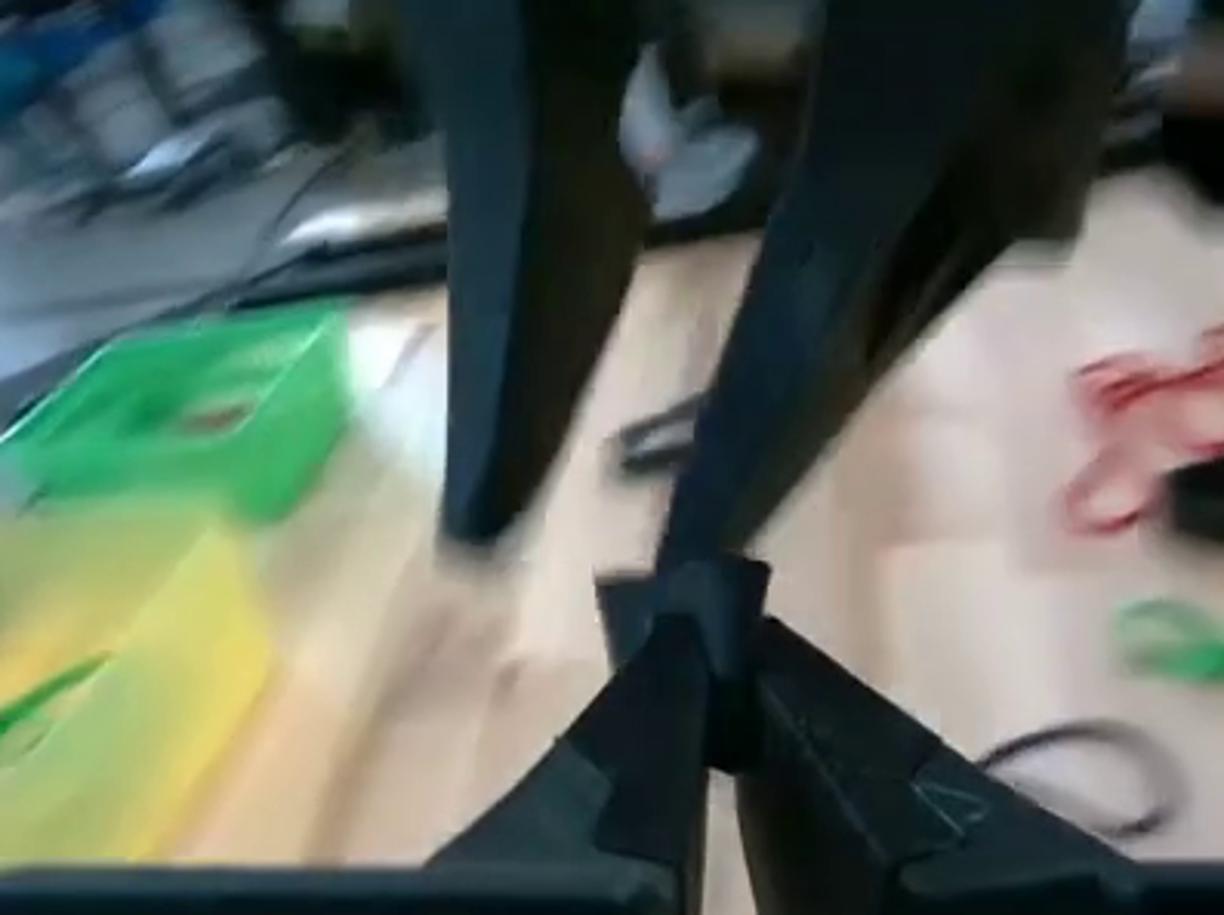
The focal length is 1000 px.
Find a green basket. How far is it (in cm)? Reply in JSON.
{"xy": [198, 411], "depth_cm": 55.3}
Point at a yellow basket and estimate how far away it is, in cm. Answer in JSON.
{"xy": [103, 593], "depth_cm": 40.6}
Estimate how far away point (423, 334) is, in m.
0.588
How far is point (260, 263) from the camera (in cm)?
70.7
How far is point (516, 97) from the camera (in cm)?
12.3
